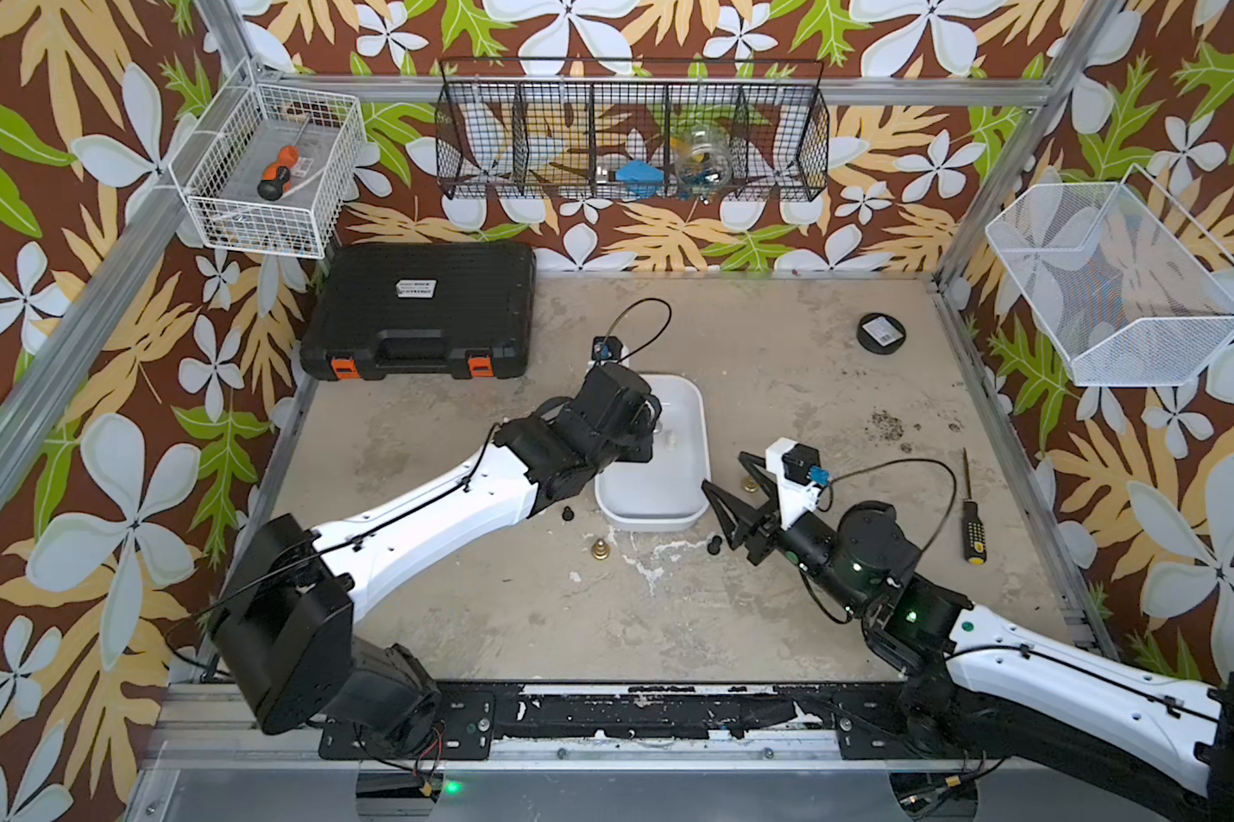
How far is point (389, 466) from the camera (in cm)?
97.9
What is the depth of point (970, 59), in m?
0.939
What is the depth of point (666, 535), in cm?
90.9
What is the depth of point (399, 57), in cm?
93.0
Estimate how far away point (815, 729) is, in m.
0.765
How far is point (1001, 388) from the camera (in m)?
1.117
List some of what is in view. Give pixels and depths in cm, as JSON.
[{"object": "clear plastic container", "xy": [703, 160], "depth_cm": 100.0}, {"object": "black tool case", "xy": [374, 310], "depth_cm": 110.7}, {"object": "black base rail", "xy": [862, 722], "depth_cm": 75.8}, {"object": "black wire basket", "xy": [566, 127], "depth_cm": 101.0}, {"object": "blue object in basket", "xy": [639, 177], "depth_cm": 95.9}, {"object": "yellow black screwdriver", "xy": [972, 527], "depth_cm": 89.2}]
